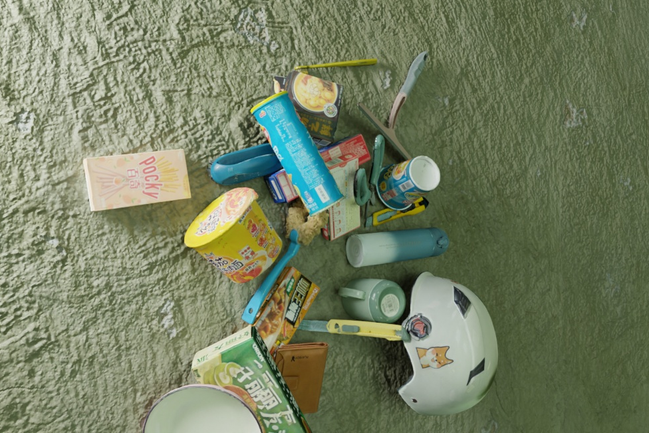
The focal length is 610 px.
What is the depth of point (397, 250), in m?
1.186
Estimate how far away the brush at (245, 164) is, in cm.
106.3
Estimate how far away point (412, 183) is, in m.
1.160
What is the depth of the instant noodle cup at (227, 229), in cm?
101.5
